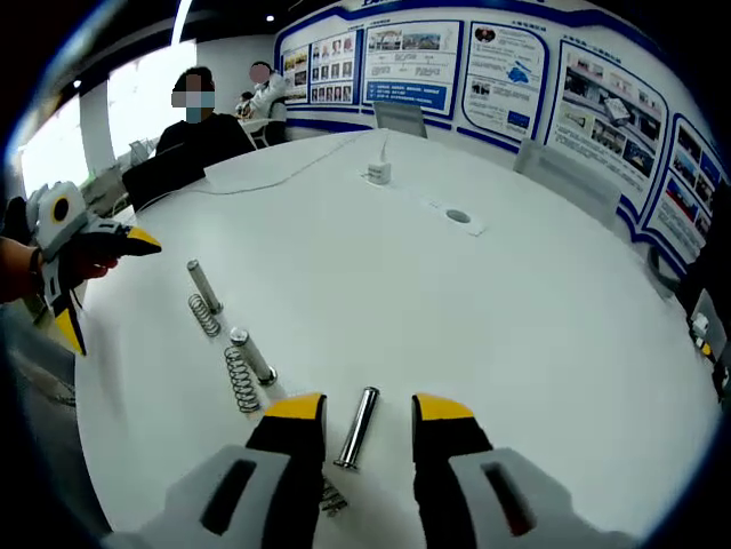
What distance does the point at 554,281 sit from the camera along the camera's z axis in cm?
25.8

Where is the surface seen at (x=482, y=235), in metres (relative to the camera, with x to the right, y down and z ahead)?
(0.163, -0.070, 0.320)

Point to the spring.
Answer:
[330, 496]

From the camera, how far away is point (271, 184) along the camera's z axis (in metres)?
0.411

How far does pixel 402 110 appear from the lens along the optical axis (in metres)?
1.286

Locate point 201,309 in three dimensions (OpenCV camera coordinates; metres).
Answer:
(-0.162, 0.025, 0.190)

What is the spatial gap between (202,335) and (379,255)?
200 millimetres

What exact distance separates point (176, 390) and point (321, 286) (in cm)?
16.7

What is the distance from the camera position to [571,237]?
36.9cm

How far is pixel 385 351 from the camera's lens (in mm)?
181

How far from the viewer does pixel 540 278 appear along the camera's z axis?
26.0cm

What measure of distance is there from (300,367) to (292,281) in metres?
0.092

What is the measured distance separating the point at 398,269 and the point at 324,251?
8.4cm

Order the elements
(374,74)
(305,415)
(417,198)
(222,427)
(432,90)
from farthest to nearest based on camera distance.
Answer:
(374,74) → (432,90) → (417,198) → (222,427) → (305,415)

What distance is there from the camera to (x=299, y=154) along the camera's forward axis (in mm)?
567

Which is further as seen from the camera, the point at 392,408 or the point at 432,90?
the point at 432,90

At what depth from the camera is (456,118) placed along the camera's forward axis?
1.641 meters

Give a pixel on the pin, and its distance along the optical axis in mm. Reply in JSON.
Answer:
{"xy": [355, 426], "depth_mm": 131}

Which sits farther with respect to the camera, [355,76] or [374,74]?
[355,76]
